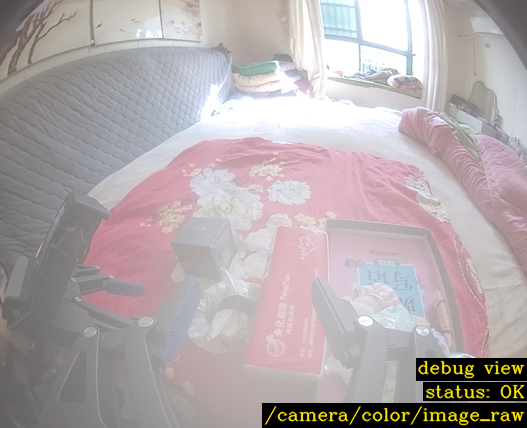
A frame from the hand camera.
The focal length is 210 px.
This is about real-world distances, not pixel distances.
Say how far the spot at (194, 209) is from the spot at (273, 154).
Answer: 31.1 centimetres
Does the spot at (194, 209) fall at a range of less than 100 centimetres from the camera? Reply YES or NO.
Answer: YES
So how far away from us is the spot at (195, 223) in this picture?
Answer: 33.6 centimetres
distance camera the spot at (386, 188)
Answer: 45.6 centimetres
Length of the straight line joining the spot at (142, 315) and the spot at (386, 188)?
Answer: 58.2 centimetres
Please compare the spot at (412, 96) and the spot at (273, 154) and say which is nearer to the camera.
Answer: The spot at (273, 154)
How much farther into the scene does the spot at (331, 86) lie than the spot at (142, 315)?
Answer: 208.3 centimetres
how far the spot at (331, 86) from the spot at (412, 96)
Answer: 120.2 centimetres
